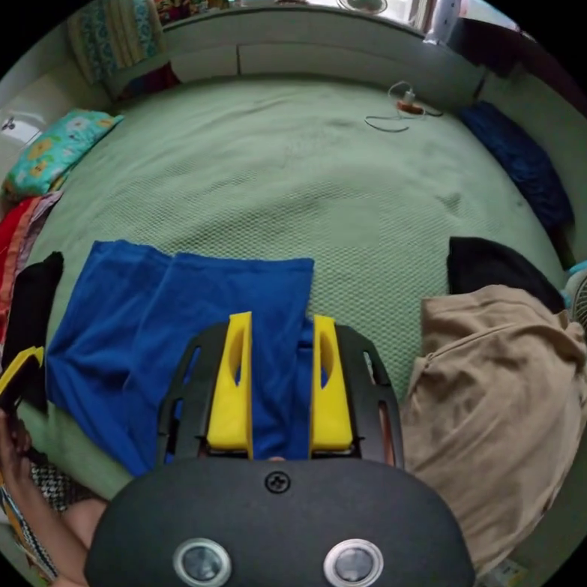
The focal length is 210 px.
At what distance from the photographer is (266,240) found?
0.363m

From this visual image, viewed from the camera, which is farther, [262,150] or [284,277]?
[262,150]

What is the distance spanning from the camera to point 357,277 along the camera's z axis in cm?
33.2

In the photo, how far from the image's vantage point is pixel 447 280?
0.339 metres

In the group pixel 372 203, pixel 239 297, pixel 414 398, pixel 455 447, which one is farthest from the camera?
pixel 372 203

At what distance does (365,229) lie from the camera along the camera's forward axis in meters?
0.374

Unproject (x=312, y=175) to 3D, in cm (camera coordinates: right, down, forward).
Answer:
(4.4, -26.2, 43.2)

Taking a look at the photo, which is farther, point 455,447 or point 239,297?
point 239,297

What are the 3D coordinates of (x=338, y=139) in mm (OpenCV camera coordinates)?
(132, -455, 525)

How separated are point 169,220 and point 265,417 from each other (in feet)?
1.345

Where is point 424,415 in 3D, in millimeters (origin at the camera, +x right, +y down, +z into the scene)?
(149, 130, 180)

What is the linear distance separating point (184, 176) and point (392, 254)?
1.627 feet

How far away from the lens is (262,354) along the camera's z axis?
0.281 m

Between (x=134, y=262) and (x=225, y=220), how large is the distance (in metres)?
0.195

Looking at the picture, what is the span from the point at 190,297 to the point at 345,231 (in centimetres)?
29.0

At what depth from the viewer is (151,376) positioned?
26.2 cm

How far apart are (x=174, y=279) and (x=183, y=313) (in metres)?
0.066

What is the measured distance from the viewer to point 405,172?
471mm

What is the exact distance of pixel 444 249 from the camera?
36.8 centimetres

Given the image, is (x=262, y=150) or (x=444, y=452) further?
(x=262, y=150)

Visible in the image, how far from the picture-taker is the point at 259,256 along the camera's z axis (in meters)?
0.351

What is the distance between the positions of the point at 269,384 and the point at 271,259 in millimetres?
197

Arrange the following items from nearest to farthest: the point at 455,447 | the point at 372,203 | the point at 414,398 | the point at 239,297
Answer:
the point at 455,447, the point at 414,398, the point at 239,297, the point at 372,203
